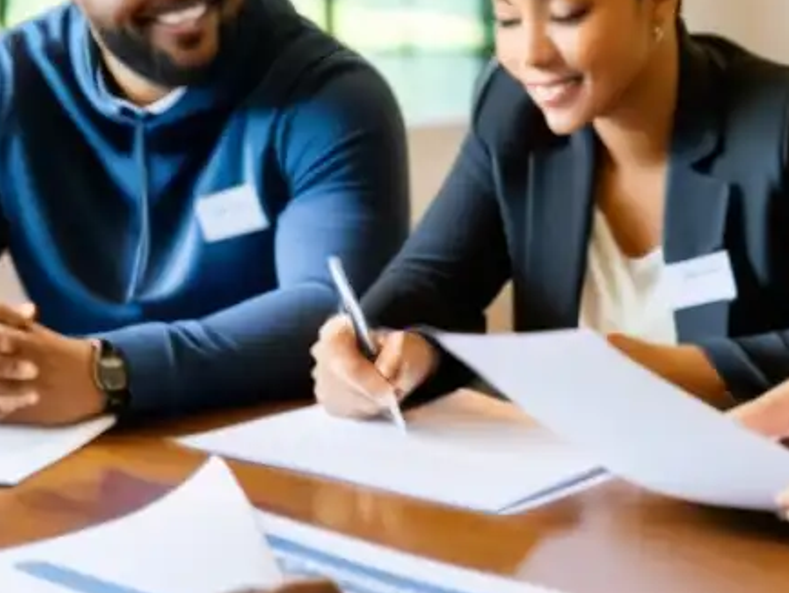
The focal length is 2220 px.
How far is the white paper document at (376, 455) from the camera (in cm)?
196.9
